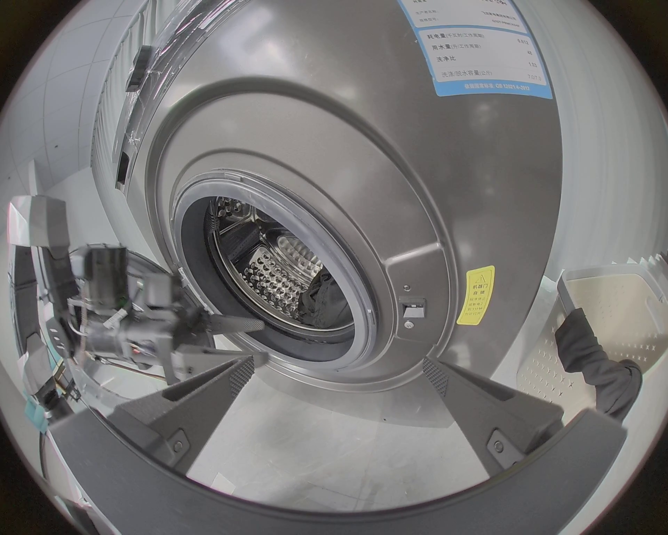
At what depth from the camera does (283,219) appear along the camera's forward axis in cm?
13.1

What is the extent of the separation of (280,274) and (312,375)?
0.336 meters

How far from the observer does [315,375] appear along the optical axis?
1.055 ft

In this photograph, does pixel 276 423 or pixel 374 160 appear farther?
pixel 276 423

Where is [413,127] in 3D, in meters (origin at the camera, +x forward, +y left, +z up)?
(0.069, -0.038, 0.067)

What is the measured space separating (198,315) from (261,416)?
56.1cm

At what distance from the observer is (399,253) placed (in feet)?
0.388

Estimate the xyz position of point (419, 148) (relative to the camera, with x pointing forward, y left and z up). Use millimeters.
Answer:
(74, -42, 58)

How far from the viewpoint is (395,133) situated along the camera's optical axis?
2.93 inches

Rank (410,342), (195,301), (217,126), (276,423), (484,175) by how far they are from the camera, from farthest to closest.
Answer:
(276,423) > (195,301) > (410,342) > (217,126) > (484,175)

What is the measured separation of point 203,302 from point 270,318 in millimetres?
148

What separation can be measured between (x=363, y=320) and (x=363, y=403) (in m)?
0.277

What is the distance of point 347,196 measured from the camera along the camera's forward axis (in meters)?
0.109

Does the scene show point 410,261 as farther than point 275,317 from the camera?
No

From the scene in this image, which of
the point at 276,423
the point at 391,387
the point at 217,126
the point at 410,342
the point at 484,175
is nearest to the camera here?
the point at 484,175

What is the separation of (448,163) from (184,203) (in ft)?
0.803

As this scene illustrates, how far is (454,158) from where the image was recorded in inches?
2.76

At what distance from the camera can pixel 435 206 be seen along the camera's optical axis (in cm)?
8.9

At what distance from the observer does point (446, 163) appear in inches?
2.88

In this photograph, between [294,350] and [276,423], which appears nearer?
[294,350]

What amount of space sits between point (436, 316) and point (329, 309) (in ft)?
0.774

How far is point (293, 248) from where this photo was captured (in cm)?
57.4

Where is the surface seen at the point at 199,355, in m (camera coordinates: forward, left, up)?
(0.108, 0.102, -0.067)
